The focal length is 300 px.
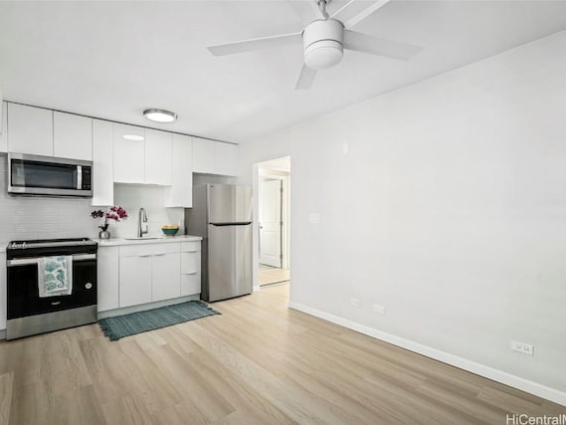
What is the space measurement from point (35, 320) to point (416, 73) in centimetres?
434

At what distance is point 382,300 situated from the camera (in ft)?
10.0

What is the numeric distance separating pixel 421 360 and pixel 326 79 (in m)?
2.59

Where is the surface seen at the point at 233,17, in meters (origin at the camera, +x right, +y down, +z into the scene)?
(-0.31, -1.20, 1.82)

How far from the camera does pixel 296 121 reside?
3916 mm

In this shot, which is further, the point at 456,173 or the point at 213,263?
the point at 213,263

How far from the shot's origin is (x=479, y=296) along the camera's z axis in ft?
7.97

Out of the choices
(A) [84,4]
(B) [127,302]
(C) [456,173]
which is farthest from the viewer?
(B) [127,302]

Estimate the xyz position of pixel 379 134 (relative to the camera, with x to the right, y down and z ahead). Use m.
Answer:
(0.98, -0.79, 3.10)

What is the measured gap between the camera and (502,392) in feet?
7.16

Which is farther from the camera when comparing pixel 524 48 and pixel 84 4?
pixel 524 48

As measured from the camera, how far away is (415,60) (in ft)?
7.87

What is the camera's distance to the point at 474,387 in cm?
223

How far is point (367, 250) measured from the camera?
10.5ft

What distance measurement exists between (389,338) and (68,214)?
3.95m

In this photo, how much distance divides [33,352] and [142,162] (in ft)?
7.88

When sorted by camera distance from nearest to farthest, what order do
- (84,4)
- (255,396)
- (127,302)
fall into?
(84,4) → (255,396) → (127,302)

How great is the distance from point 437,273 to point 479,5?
1.95 m

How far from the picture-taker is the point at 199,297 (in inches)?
172

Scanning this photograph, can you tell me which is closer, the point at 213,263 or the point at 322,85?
the point at 322,85

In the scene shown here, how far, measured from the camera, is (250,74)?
2.56 metres

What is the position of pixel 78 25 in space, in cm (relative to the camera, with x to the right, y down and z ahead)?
(-131, -119, 184)

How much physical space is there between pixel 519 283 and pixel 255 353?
84.8 inches
